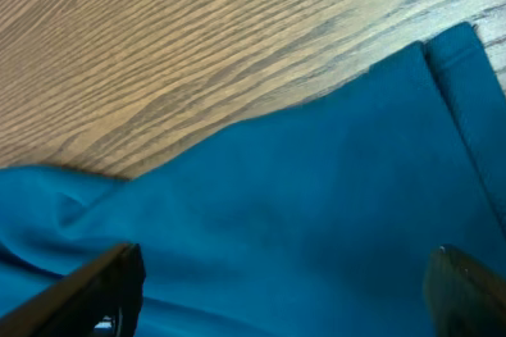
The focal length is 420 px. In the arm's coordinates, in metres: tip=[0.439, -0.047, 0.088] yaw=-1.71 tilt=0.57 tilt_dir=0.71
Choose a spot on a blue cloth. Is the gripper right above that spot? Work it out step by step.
Blue cloth: pixel (288, 223)
Spot straight below the gripper: (378, 183)
Error right in the picture ≈ -0.043 m
Error up in the picture ≈ -0.024 m
Picture right, in the arm's axes = (cos(yaw), sin(yaw)) = (cos(-1.71), sin(-1.71)) = (-0.139, -0.990)
Picture up, in the arm's axes = (-sin(yaw), cos(yaw)) = (0.990, -0.139)
Move = error right · picture right + error up · picture up = -0.043 · (-0.139, -0.990) + (-0.024) · (0.990, -0.139) = (-0.018, 0.046) m
Target = tip + move = (0.439, -0.047) + (-0.018, 0.046) = (0.421, -0.001) m
Length of the move = √((-0.018)² + 0.046²) = 0.049 m
Lined up (within 0.02 m)? 0.049 ≥ 0.02, so no
